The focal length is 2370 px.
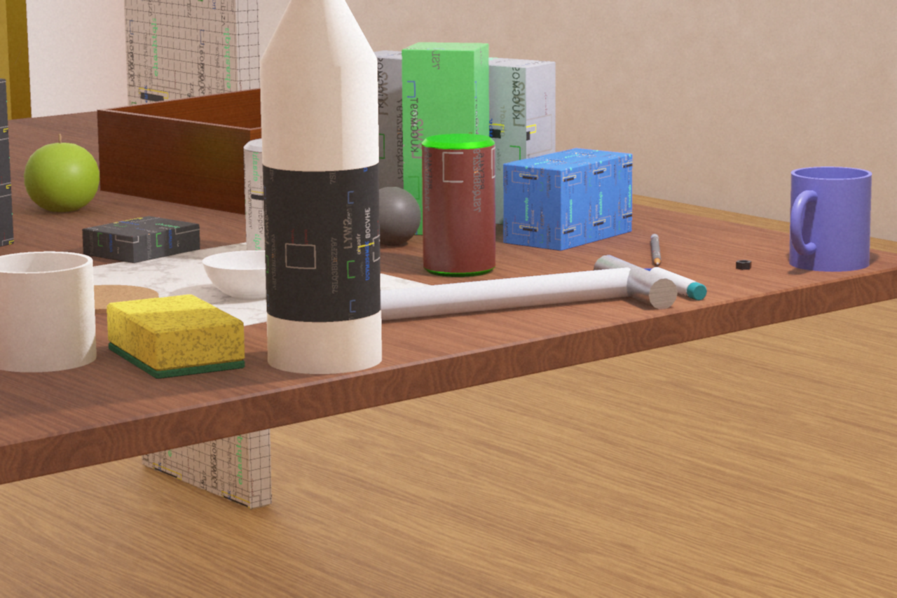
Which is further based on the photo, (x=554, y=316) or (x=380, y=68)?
(x=380, y=68)

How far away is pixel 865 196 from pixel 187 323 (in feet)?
2.236

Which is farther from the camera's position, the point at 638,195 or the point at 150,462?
the point at 638,195

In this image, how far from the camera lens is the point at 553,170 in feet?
7.351

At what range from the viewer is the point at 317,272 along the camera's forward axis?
1776mm

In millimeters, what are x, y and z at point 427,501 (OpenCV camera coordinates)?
(-32, 309, 3616)

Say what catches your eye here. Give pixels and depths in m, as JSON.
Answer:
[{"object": "bowl", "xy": [238, 273], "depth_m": 2.026}, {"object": "ball", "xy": [397, 216], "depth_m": 2.255}]

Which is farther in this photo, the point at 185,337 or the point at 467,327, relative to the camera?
the point at 467,327

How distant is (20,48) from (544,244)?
9.400ft

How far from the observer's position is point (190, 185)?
2.510 metres

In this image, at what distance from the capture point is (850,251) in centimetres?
214.4

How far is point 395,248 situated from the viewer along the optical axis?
2275mm

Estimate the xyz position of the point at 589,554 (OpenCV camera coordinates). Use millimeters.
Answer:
(200, 363, 3360)

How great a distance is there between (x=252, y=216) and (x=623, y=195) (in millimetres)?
376

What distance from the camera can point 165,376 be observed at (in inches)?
70.19

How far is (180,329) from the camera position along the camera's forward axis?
1782mm

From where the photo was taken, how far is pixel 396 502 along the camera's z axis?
11.858ft

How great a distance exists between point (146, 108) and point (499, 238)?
52.4cm
